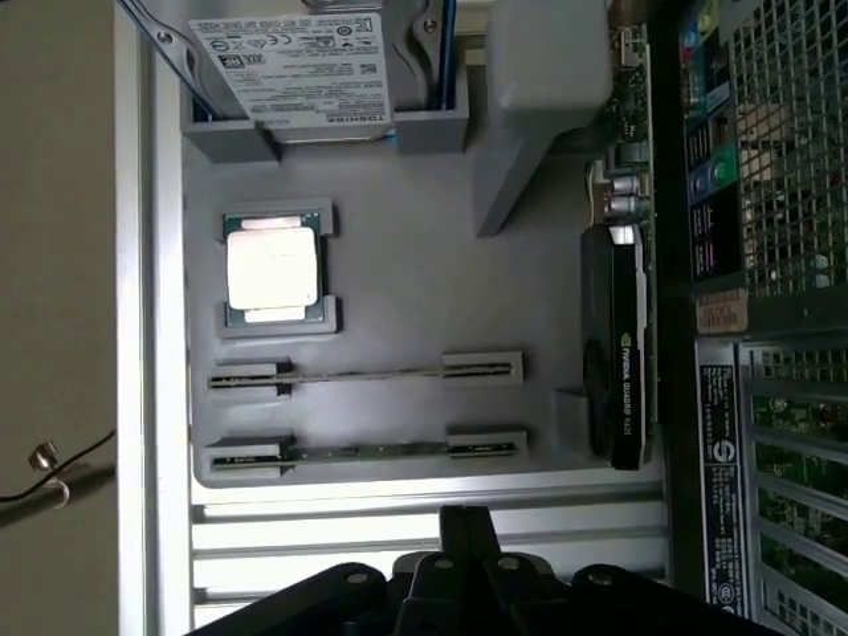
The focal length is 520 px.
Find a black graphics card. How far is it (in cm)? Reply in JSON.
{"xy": [611, 248], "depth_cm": 18.2}
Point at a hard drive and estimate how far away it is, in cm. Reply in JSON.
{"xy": [313, 69], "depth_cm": 19.3}
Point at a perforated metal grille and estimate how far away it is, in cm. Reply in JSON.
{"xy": [790, 49], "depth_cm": 18.1}
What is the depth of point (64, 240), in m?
1.136
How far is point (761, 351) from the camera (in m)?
0.229
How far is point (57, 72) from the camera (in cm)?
115.9
